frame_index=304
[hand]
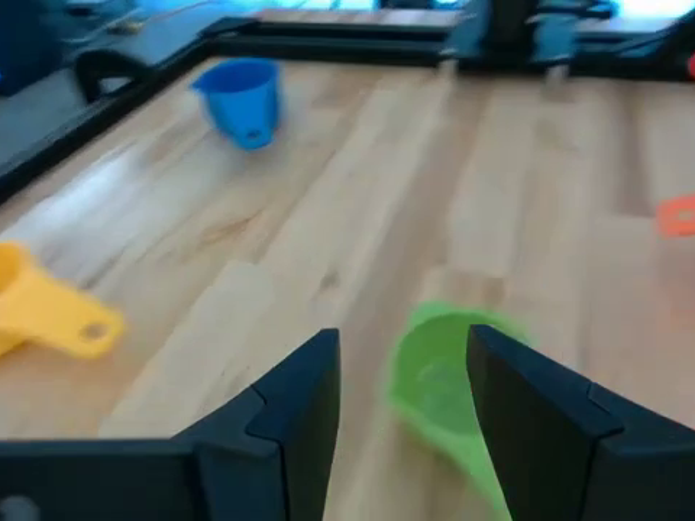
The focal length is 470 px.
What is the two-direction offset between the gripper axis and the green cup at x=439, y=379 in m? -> 0.029 to the right and 0.076 down
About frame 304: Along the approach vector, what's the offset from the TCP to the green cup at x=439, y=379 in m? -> 0.101
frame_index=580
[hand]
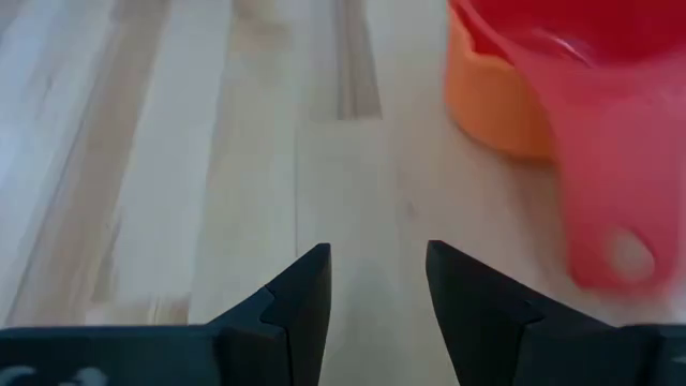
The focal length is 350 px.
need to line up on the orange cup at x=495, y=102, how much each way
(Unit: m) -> 0.050 to the right and 0.043 up
